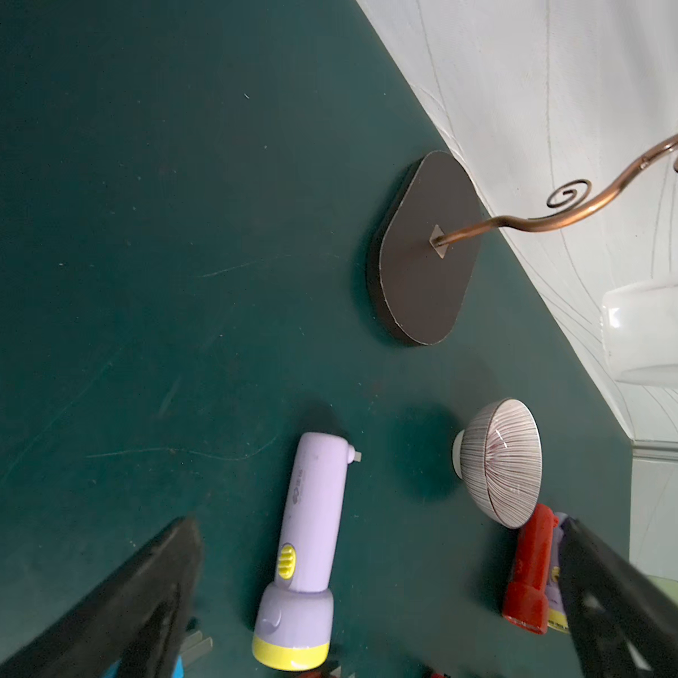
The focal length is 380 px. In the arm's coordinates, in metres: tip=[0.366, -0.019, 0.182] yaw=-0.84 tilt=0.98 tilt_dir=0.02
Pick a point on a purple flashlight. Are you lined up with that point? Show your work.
Purple flashlight: at (312, 540)
Spot straight below the gripper: (171, 472)
Gap right in the picture ≈ 0.074 m
Gap up in the picture ≈ -0.041 m
Picture right, in the arm's axes = (cos(yaw), sin(yaw)) = (cos(-0.84), sin(-0.84)) = (0.667, -0.745)
Picture up, in the arm's axes = (-sin(yaw), cos(yaw)) = (0.745, 0.667)
Move = gap right × picture right + gap up × picture up = 0.074 × (0.667, -0.745) + (-0.041) × (0.745, 0.667) = (0.019, -0.082) m
Target = tip + move = (0.366, -0.019) + (0.019, -0.082) = (0.385, -0.101) m
Distance to move = √(0.019² + (-0.082)²) = 0.084 m
Lined up (within 0.02 m)? 0.084 ≥ 0.02, so no
